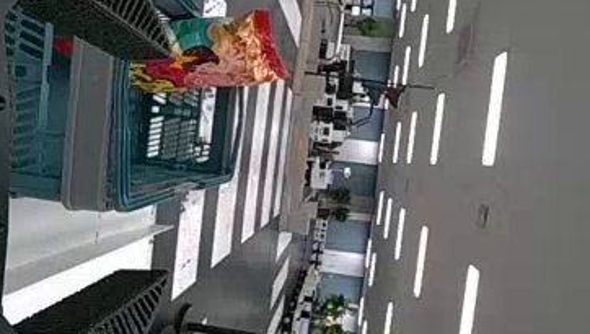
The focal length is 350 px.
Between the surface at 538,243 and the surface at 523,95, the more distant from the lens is the surface at 523,95.
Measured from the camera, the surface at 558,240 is 253 cm away.
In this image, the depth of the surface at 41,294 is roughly 42 cm.
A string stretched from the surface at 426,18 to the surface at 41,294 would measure 961 cm.
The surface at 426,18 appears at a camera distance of 851 cm.
